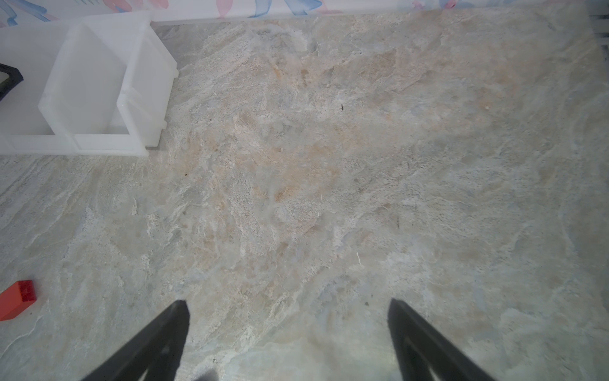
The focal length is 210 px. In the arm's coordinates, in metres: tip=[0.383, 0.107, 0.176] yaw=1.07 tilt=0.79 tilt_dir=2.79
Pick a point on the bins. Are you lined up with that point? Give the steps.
Bins: pixel (138, 98)
Where the gripper would land if lowered vertically: (308, 283)
Offset right in the image ≈ -0.222 m
Offset up in the image ≈ 0.224 m
Image right, in the arm's axes = (cos(yaw), sin(yaw)) = (cos(1.07), sin(1.07)) = (0.480, 0.877)
Image up, in the arm's axes = (-sin(yaw), cos(yaw)) = (-0.877, 0.480)
Move = offset right * image right + offset up * image up = -0.222 * (0.480, 0.877) + 0.224 * (-0.877, 0.480) = (-0.303, -0.087) m
Goal = tip + move = (0.383, 0.107) + (-0.303, -0.087) = (0.080, 0.020) m
Distance to move = sqrt((-0.303)^2 + (-0.087)^2) = 0.315 m
Lined up (within 0.02 m)? 0.315 >= 0.02, so no
